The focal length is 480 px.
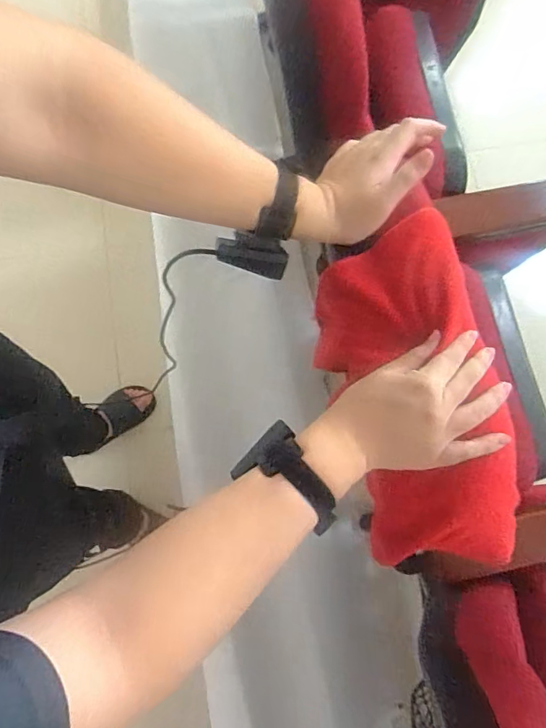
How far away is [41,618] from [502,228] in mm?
972

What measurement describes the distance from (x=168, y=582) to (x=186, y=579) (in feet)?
0.04

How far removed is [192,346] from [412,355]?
1236 mm

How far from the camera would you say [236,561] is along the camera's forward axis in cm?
33.4

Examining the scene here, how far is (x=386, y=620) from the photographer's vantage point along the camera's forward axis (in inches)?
60.69

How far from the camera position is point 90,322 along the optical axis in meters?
1.53

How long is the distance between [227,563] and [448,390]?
9.14 inches

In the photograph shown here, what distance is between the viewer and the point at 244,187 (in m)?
0.40

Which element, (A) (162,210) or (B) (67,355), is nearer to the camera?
(A) (162,210)

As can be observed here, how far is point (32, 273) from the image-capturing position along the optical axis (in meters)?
1.47

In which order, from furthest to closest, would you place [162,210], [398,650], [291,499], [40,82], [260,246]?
[398,650] → [260,246] → [162,210] → [291,499] → [40,82]

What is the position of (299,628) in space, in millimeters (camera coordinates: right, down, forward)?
(91, 912, 1608)

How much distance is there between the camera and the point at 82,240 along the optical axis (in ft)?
4.76

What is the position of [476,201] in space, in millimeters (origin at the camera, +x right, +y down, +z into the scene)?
(396, -315, 933)

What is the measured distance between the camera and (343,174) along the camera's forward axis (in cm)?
47.6

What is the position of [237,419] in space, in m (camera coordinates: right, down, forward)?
(-0.118, 0.186, 1.580)

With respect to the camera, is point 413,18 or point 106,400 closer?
point 413,18

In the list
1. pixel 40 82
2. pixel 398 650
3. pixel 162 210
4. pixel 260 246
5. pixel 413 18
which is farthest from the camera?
pixel 398 650

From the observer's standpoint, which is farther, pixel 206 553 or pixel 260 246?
pixel 260 246

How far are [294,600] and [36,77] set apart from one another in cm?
171.7

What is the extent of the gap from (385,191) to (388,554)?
0.36 metres

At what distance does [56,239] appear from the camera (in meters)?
1.45

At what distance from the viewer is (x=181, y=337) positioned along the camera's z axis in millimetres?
1599
